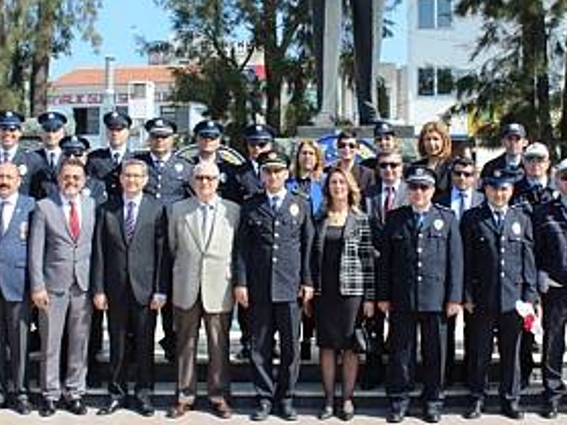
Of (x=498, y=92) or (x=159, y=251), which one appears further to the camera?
(x=498, y=92)

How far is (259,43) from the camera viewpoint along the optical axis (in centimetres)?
2342

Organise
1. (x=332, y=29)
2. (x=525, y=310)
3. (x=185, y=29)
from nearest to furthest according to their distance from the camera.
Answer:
(x=525, y=310) < (x=332, y=29) < (x=185, y=29)

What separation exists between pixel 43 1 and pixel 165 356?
501 inches

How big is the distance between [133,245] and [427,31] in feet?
129

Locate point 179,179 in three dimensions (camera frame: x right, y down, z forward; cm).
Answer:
(-78, -24, 800)

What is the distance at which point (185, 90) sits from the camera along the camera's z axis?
907 inches

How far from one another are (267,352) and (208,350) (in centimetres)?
60

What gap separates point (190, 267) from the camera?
23.7 feet

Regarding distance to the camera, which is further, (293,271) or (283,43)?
(283,43)

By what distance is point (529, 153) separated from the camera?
773 centimetres

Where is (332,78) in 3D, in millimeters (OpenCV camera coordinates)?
(433, -1189, 9415)

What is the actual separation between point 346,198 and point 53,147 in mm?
2499

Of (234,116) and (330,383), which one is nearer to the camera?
(330,383)

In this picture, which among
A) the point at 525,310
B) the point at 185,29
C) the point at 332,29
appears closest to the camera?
the point at 525,310

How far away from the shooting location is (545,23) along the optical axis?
20372 mm

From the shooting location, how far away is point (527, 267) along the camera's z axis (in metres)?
7.07

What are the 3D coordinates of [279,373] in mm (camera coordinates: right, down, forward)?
(-27, 1084, 7246)

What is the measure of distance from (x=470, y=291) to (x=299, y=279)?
1145mm

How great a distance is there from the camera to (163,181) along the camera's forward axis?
7936mm

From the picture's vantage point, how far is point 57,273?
24.1ft

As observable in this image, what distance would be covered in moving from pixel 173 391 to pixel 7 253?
1.56 meters

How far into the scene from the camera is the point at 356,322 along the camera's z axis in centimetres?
713
